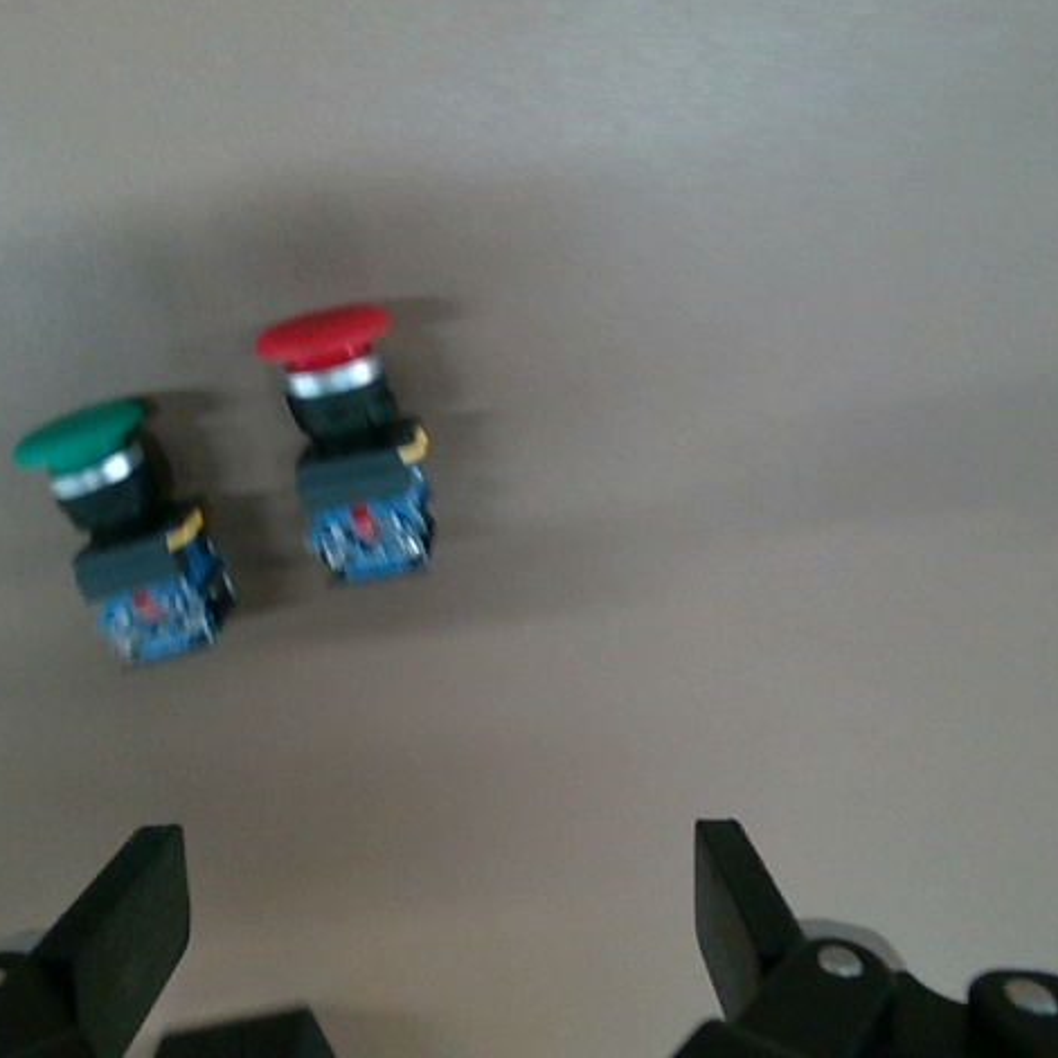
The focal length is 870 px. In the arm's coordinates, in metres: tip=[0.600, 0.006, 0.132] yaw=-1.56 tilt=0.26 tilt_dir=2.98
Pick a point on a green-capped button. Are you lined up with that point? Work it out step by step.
Green-capped button: pixel (84, 437)
Going straight down, the gripper lands at: (479, 548)
Offset right in the image ~ -0.113 m
Offset up in the image ~ 0.047 m
Image right, in the arm's axes = (cos(yaw), sin(yaw)) = (cos(-1.56), sin(-1.56)) = (0.011, -1.000)
Image up, in the arm's axes = (-sin(yaw), cos(yaw)) = (1.000, 0.011)
Move = offset right * image right + offset up * image up = -0.113 * (0.011, -1.000) + 0.047 * (1.000, 0.011) = (0.046, 0.114) m
Target = tip + move = (0.600, 0.006) + (0.046, 0.114) = (0.646, 0.120) m
Length of the move = sqrt(0.046**2 + 0.114**2) = 0.123 m
Lined up (within 0.02 m)? 0.123 >= 0.02, so no
